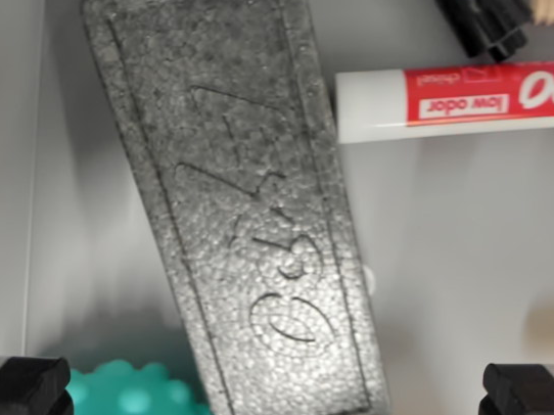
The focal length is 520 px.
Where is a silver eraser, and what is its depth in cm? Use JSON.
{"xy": [211, 75], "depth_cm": 11.7}
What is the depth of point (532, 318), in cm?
16.5
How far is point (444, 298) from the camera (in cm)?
16.4
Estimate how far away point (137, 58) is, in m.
0.12
